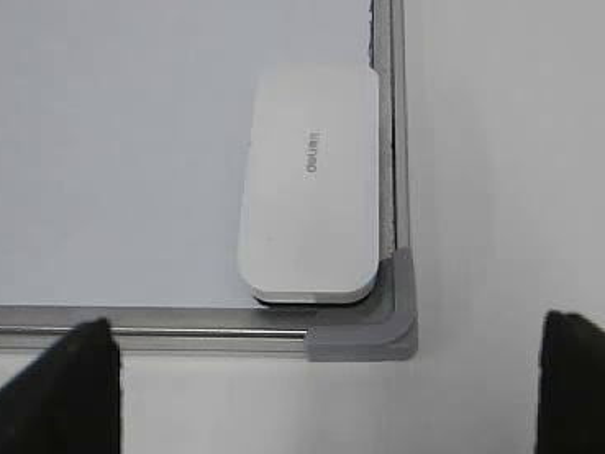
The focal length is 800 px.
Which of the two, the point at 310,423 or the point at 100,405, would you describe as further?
the point at 310,423

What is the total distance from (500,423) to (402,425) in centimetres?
4.0

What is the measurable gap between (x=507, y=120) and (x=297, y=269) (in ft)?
0.497

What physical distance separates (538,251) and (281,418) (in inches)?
5.50

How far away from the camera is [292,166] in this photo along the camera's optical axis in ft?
1.182

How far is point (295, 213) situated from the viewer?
34.6 cm

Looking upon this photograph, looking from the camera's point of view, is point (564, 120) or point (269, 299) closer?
point (269, 299)

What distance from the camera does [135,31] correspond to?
45.8cm

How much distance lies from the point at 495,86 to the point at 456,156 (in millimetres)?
53

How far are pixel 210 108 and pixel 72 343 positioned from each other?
322 mm

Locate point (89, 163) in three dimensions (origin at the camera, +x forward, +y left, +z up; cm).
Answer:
(40.7, 10.7, 3.2)

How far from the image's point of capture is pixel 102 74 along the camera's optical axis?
1.446 feet

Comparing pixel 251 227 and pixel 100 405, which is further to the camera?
pixel 251 227

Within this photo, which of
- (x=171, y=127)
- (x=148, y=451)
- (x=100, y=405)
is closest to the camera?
(x=100, y=405)

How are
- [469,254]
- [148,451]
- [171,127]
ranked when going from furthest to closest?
1. [171,127]
2. [469,254]
3. [148,451]

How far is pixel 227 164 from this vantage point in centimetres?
40.0

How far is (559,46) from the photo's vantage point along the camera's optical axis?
1.432 ft

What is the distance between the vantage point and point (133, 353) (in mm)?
353

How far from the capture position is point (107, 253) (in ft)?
1.236

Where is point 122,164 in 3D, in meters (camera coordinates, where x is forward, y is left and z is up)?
(0.405, 0.090, 0.031)

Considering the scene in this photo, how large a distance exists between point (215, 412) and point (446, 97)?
0.663 feet

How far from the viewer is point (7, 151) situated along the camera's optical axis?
41.5cm

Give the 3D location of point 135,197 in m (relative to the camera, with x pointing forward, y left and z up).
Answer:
(0.393, 0.081, 0.014)
